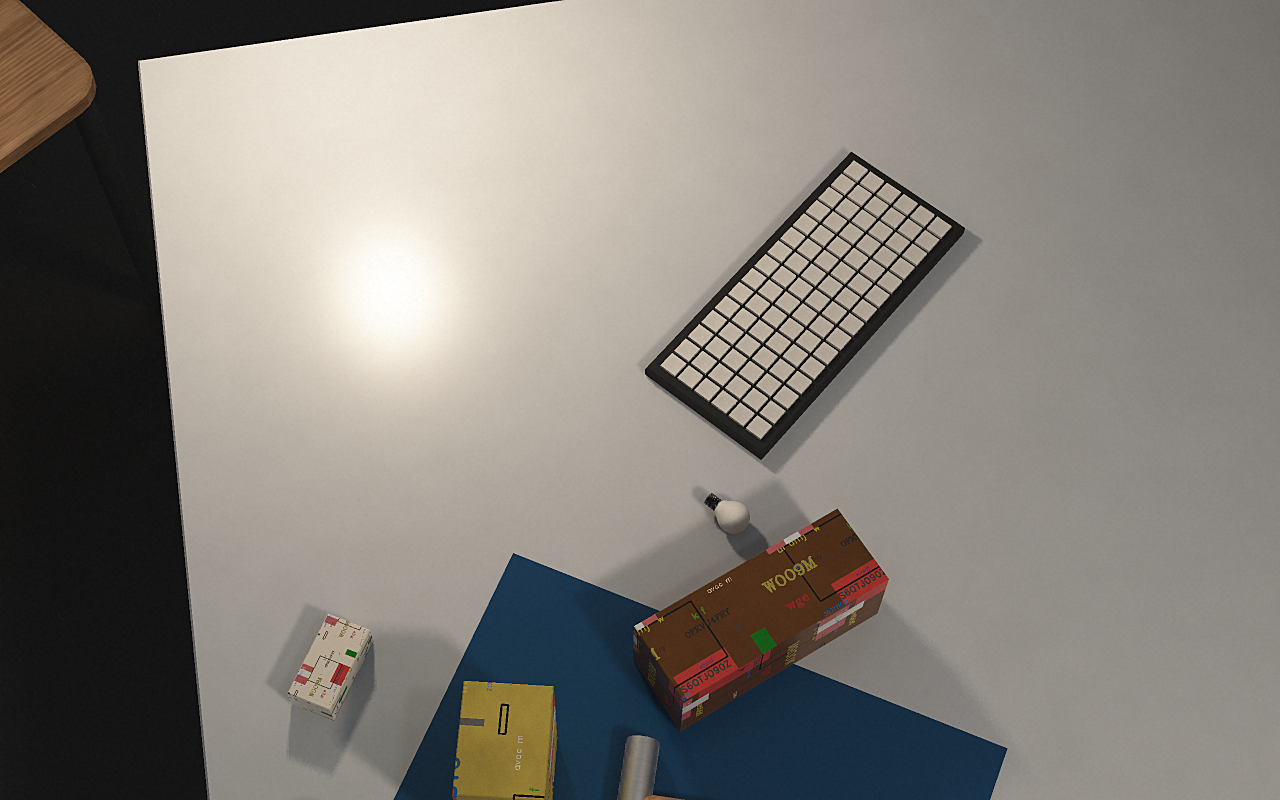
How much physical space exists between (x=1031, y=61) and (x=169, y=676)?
1.197 m

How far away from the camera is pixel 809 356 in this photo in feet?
5.692

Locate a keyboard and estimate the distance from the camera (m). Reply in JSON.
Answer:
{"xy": [804, 304], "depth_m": 1.756}

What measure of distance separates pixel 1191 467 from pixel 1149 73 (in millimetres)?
420

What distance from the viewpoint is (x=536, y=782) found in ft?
4.724

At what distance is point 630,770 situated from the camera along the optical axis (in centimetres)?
154.8

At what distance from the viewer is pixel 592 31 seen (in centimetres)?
191.3

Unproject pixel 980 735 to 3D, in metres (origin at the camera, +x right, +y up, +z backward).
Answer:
(0.274, -0.270, -1.592)

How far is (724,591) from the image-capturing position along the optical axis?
156.4 centimetres

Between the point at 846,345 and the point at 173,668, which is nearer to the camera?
the point at 846,345

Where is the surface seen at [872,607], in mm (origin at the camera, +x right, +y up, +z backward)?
(190, -169, -1614)

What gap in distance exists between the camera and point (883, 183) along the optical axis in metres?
1.820

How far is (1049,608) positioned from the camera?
1644mm

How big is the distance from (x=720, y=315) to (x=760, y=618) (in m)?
0.316

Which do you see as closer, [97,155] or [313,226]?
[313,226]

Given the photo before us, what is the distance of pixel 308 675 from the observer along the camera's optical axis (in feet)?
5.179

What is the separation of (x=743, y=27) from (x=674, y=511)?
52.0 cm

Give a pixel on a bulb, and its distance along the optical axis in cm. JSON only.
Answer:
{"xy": [729, 514], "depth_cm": 165.0}

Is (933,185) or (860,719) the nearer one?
(860,719)
